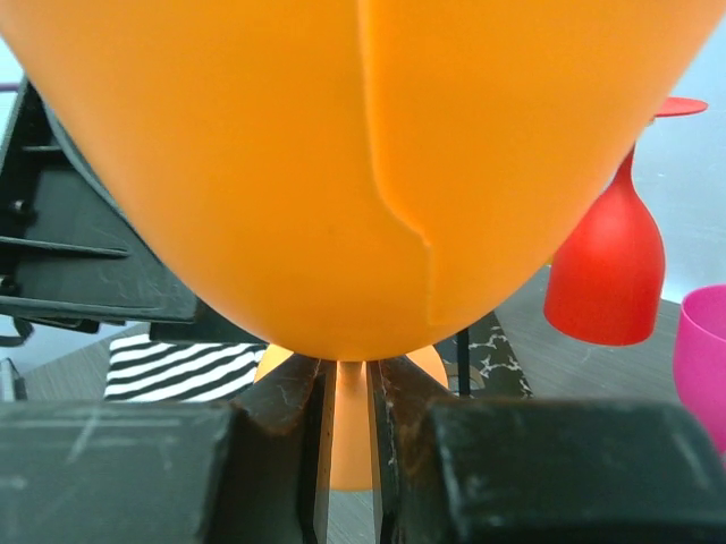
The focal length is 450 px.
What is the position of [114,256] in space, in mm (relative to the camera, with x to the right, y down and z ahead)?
(-89, -7, 162)

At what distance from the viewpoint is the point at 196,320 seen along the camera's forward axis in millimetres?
158

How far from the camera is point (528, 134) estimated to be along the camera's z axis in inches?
2.01

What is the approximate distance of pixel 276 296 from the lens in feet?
0.228

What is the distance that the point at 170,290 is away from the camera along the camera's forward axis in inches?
6.23

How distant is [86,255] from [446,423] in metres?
0.166

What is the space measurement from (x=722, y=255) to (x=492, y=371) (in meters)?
0.331

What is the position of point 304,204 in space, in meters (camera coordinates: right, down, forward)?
(-0.006, -0.009, 0.055)

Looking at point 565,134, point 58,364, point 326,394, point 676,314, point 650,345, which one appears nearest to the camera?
point 565,134

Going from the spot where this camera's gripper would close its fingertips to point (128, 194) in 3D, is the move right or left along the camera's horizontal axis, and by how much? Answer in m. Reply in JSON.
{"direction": "left", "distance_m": 0.030}

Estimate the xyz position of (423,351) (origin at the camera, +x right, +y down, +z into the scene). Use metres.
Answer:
(0.026, 0.029, 0.176)

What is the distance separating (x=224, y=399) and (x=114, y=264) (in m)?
0.381

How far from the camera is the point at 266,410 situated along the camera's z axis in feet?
0.243

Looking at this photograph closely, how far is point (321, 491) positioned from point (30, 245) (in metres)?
0.139

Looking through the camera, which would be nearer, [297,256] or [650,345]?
[297,256]

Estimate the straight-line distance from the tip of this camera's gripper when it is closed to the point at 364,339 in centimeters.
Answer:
6.9

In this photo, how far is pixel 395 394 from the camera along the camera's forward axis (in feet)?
0.273

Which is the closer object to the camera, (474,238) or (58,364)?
(474,238)

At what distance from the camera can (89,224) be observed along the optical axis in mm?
166

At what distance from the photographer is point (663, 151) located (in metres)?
0.545

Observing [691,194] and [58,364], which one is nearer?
[691,194]

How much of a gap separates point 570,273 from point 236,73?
1.113ft

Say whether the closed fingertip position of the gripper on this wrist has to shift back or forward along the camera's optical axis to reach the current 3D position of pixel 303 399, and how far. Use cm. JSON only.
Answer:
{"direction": "back", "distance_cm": 6.9}

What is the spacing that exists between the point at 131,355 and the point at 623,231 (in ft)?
1.984

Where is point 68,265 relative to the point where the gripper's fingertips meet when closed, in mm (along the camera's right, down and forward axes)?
(-104, -22, 13)

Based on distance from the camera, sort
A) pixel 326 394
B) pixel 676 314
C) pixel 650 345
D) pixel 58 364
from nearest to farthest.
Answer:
pixel 326 394 < pixel 650 345 < pixel 676 314 < pixel 58 364

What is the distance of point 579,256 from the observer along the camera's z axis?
0.327 meters
